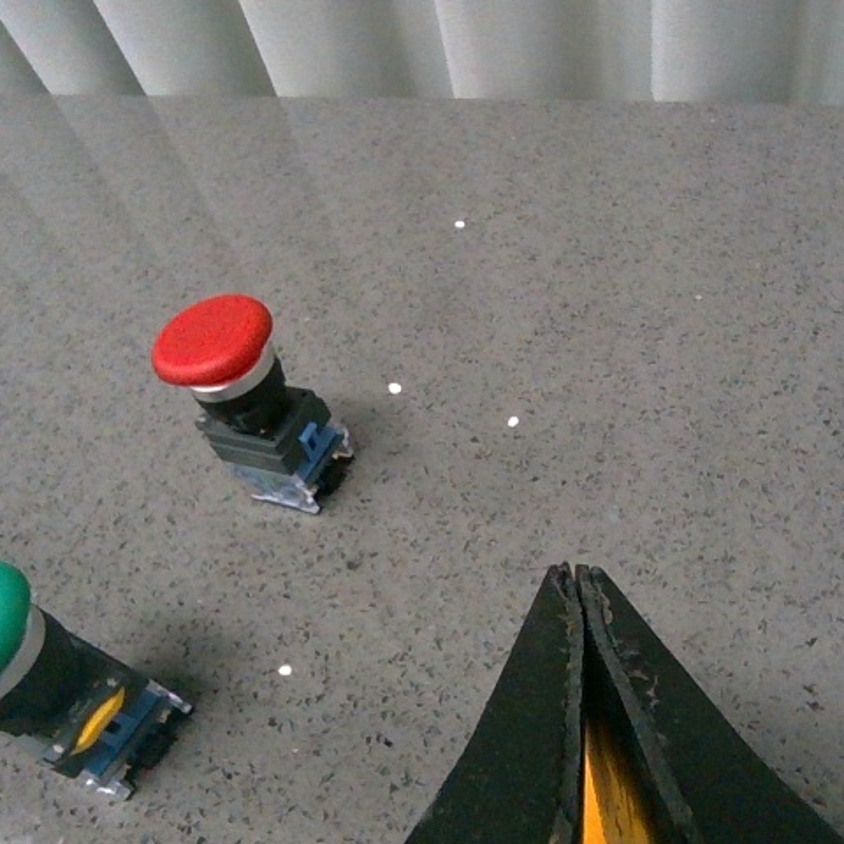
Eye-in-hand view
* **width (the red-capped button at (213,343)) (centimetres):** 3.7
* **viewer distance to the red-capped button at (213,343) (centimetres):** 21.2
